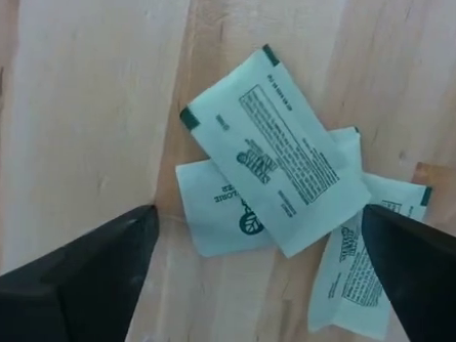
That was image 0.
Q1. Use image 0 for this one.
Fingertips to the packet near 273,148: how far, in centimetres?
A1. around 2.4 centimeters

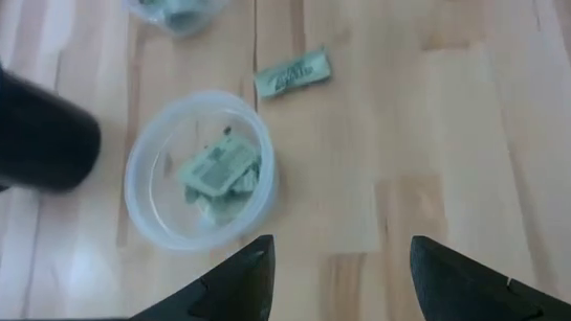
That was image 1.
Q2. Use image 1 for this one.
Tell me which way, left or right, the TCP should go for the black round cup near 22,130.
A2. left

